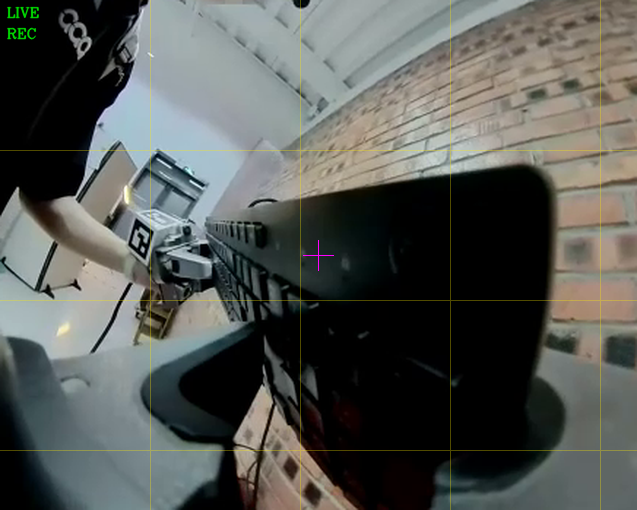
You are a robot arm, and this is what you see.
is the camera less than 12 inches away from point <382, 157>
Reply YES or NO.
NO
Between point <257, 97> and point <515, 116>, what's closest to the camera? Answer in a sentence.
Between point <257, 97> and point <515, 116>, the lens is nearest to point <515, 116>.
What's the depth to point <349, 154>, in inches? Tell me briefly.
The scene depth at point <349, 154> is 31.7 inches.
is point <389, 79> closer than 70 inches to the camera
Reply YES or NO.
YES
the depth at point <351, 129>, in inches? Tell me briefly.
Point <351, 129> lies at roughly 36.3 inches from the camera.
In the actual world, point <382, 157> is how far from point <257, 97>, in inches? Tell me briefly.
The distance from point <382, 157> to point <257, 97> is 69.7 inches.
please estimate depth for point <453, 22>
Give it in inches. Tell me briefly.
From the lens, point <453, 22> is about 25.4 inches away.
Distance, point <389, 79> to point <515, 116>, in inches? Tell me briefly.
The straight-line distance between point <389, 79> and point <515, 116> is 33.6 inches.
